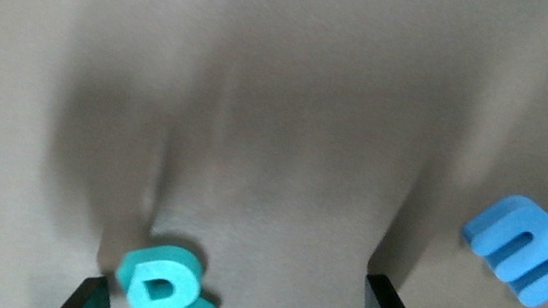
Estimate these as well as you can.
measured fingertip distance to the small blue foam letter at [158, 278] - 1.4 inches
